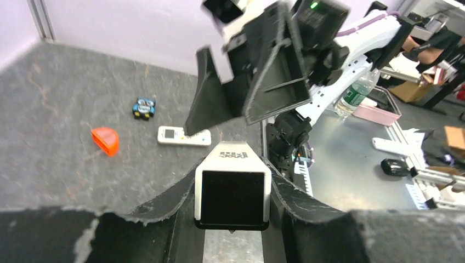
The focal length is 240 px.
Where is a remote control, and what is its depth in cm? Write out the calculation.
Position in the image: (171, 136)
Endpoints: (158, 134), (210, 138)
Size in the image = sqrt((210 - 158)**2 + (138 - 134)**2) = 52 px
Physical size ~ 13.0 cm
Distance = focal length * physical size / size in the image = 240 * 13.0 / 52 = 60.0 cm
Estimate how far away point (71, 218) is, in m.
0.03
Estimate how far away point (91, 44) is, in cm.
78.0
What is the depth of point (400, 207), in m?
0.66
